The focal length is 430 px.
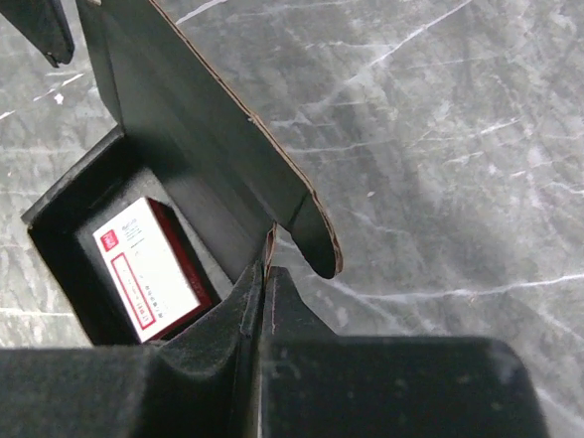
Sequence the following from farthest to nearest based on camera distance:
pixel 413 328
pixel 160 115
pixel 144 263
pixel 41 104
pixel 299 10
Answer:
pixel 41 104
pixel 299 10
pixel 144 263
pixel 413 328
pixel 160 115

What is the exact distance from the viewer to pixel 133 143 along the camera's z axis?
0.778 feet

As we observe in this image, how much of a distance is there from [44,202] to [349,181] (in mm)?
169

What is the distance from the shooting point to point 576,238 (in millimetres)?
191

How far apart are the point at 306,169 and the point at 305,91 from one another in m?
0.044

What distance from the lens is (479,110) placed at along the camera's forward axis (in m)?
0.211

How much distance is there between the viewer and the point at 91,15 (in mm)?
169

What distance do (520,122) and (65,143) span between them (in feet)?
0.870

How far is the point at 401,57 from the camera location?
225 mm

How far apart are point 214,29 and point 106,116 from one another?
8.7 centimetres

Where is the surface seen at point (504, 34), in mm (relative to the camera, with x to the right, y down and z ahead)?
(104, -91, 213)

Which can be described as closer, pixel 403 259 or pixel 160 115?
pixel 160 115

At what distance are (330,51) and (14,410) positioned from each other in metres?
0.236

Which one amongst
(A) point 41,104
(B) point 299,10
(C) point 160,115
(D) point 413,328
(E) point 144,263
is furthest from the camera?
(A) point 41,104

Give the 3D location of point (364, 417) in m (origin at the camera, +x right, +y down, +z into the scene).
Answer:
(0.005, 0.014, 0.030)

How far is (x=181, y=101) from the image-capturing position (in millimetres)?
153

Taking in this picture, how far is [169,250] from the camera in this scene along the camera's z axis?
22.2 centimetres

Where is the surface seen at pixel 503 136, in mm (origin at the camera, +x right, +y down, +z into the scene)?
(100, -39, 206)

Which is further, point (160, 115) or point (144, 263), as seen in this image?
point (144, 263)

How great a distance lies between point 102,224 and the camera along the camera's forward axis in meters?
0.253

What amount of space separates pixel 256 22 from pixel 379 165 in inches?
4.49

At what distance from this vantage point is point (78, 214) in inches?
9.93

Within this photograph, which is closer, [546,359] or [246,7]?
[546,359]
